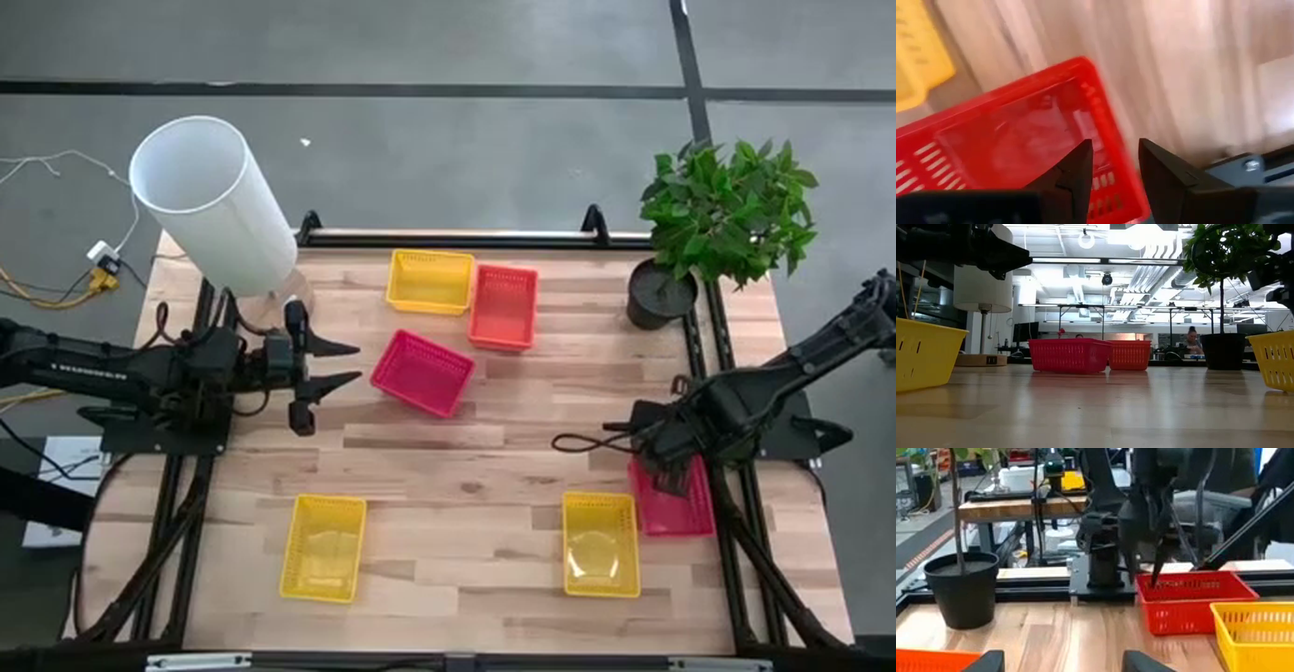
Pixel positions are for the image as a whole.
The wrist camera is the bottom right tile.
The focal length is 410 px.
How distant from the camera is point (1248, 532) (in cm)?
69.0

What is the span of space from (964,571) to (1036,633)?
0.497ft

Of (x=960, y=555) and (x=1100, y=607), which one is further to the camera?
(x=1100, y=607)

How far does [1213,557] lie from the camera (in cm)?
69.6

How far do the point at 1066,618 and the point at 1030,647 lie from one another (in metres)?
0.103

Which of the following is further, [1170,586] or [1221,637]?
[1170,586]

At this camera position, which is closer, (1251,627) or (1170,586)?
(1251,627)

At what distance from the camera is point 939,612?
26.79 inches

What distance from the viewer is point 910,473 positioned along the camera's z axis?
16.783 ft

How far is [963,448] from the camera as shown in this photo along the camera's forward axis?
0.538 meters

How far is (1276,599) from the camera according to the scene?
70.9 centimetres

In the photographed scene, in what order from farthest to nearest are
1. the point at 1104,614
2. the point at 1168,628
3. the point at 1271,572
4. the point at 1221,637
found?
the point at 1271,572
the point at 1104,614
the point at 1168,628
the point at 1221,637

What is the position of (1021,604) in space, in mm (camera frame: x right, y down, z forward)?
(-130, 80, 705)

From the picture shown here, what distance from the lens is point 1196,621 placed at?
0.586 m

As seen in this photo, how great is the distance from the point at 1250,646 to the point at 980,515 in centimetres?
142.2

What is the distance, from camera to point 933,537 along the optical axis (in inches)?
169.82

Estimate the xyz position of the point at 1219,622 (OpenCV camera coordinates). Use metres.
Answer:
(0.154, 0.080, 0.531)

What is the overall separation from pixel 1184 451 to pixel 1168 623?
0.229m

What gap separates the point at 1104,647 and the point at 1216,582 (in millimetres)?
226

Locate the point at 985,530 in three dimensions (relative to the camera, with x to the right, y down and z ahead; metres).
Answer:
(-0.482, -0.133, 1.752)

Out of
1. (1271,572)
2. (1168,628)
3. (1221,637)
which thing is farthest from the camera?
(1271,572)

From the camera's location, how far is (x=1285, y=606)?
564 millimetres

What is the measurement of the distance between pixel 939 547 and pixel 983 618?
362.3 centimetres
